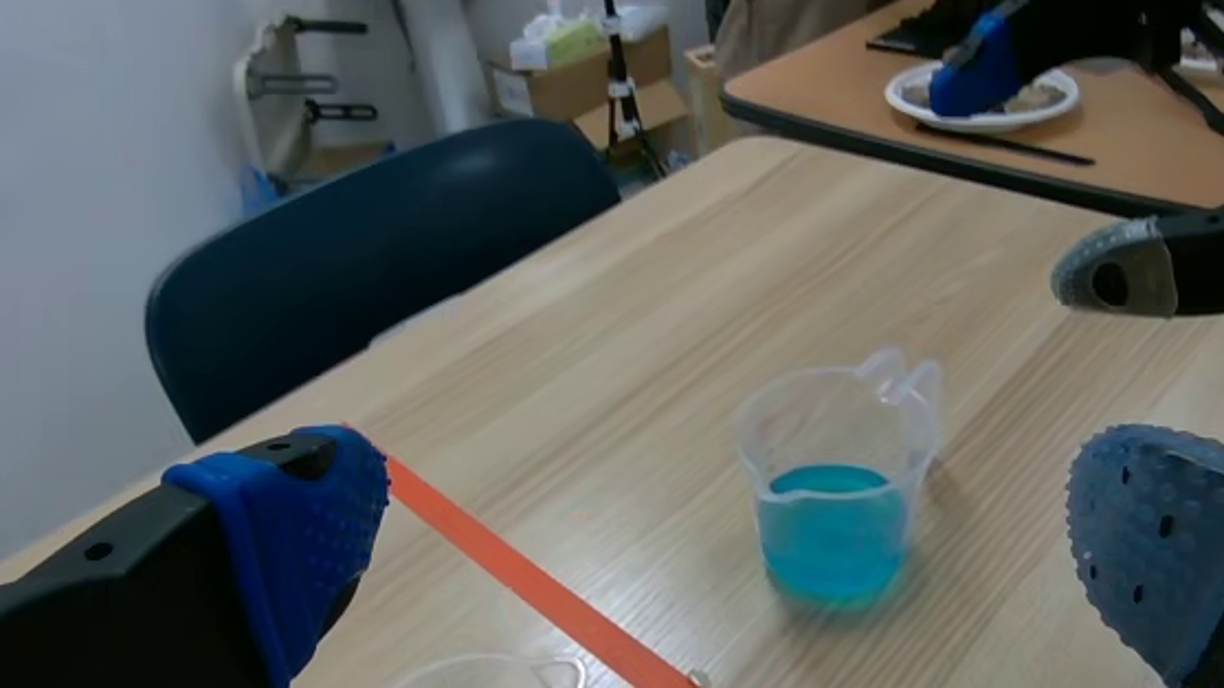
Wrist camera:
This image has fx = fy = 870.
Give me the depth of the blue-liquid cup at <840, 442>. It's roughly 0.464m from the lens.
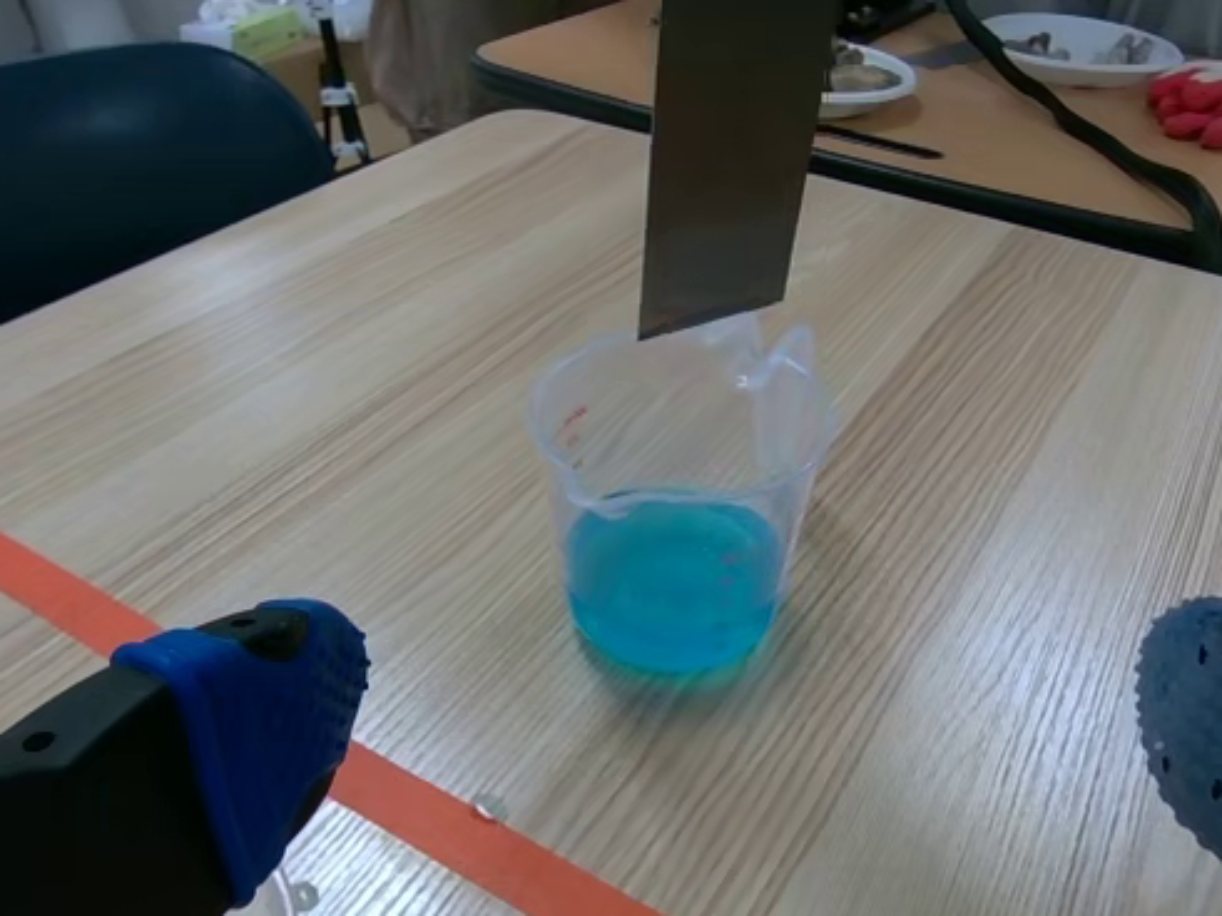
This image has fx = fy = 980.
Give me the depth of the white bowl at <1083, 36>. It's roughly 0.906m from the lens.
